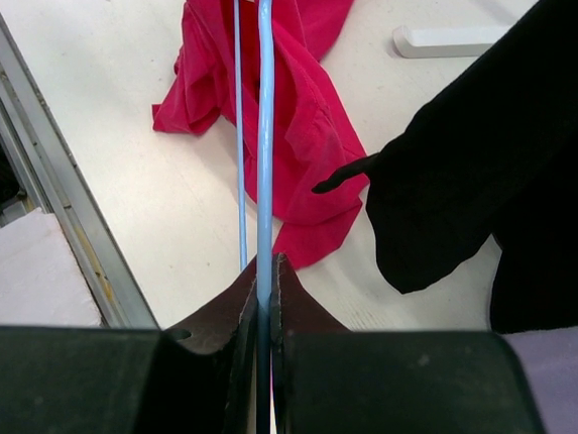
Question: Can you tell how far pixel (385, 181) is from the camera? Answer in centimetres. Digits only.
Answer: 24.3

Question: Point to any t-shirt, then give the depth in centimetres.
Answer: (304, 101), 32.3 cm

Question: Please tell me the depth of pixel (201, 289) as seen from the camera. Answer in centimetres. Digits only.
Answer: 39.1

